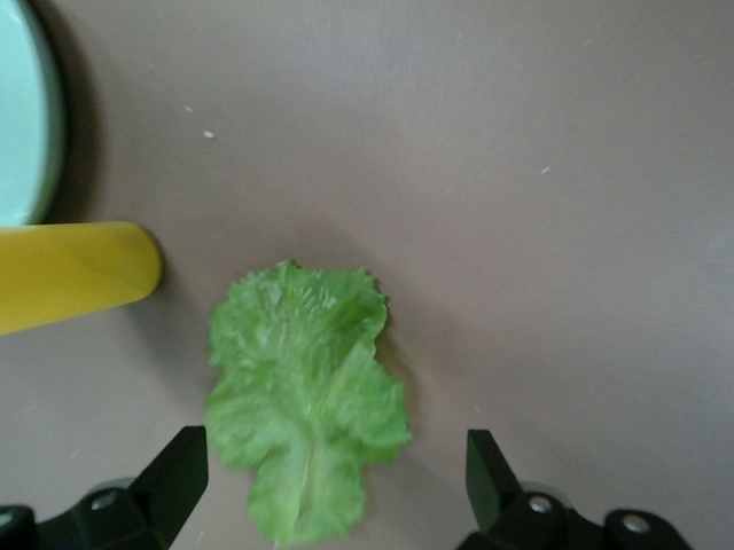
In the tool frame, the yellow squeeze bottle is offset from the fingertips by 123 mm left, 59 mm up and 39 mm forward.
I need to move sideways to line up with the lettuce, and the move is 23 mm left.
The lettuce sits 232 mm from the camera.
